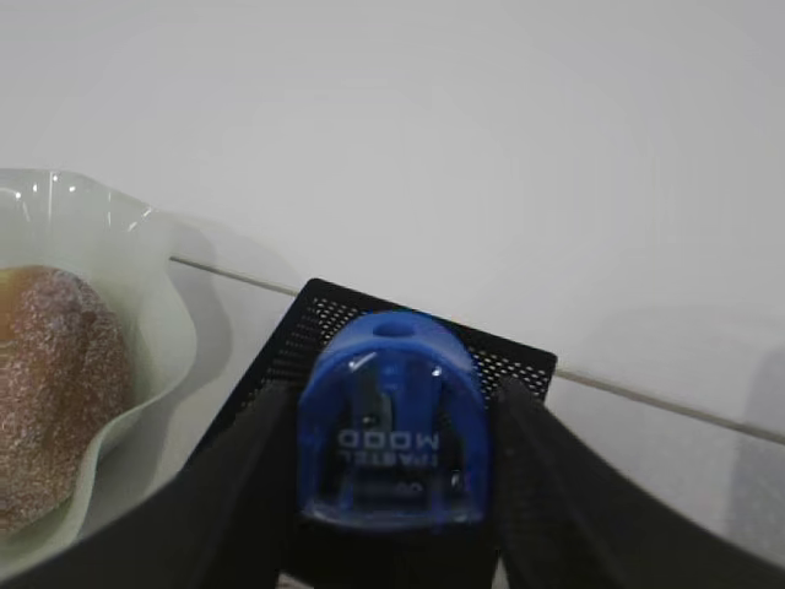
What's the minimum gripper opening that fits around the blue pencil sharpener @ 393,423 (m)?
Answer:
I'd say 0.034 metres.
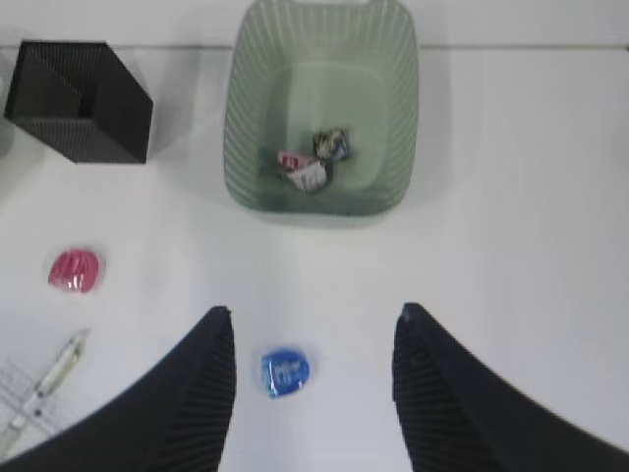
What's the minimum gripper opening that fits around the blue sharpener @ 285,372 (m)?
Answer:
I'd say 0.042 metres.
